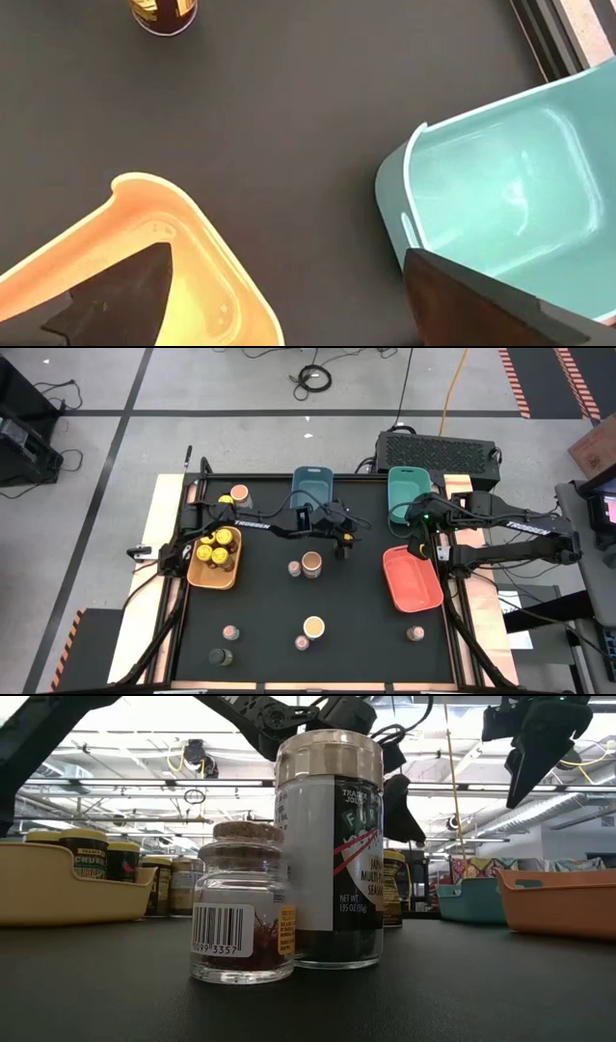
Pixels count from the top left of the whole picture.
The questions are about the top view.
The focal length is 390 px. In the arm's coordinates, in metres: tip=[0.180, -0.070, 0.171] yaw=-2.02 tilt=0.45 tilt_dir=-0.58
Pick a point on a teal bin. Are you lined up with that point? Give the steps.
Teal bin: at (515, 192)
Going straight down, the gripper lands at: (254, 240)
Offset right in the picture ≈ 0.212 m
Offset up in the picture ≈ 0.039 m
Picture right, in the arm's axes = (cos(yaw), sin(yaw)) = (cos(-2.02), sin(-2.02)) = (-0.434, -0.901)
Picture up, in the arm's axes = (-sin(yaw), cos(yaw)) = (0.901, -0.434)
Move = offset right · picture right + offset up · picture up = 0.212 · (-0.434, -0.901) + 0.039 · (0.901, -0.434) = (-0.057, -0.208) m
Target = tip + move = (0.180, -0.070) + (-0.057, -0.208) = (0.123, -0.278) m
Distance to move = √((-0.057)² + (-0.208)²) = 0.216 m
Lined up (within 0.02 m)? 0.216 ≥ 0.02, so no
